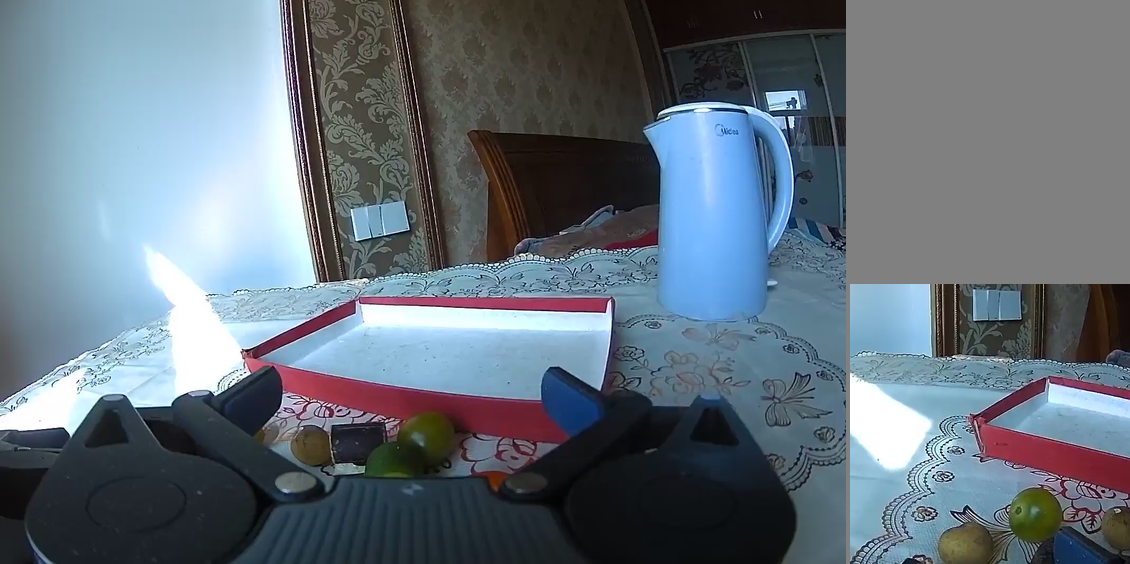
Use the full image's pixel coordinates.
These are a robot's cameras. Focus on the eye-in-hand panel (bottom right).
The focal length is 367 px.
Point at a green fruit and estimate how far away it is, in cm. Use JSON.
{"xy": [1035, 514], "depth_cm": 20.8}
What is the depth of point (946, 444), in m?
0.348
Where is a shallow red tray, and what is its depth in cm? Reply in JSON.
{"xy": [1127, 460], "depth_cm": 24.5}
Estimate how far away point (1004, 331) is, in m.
1.027
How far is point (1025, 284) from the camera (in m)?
1.009
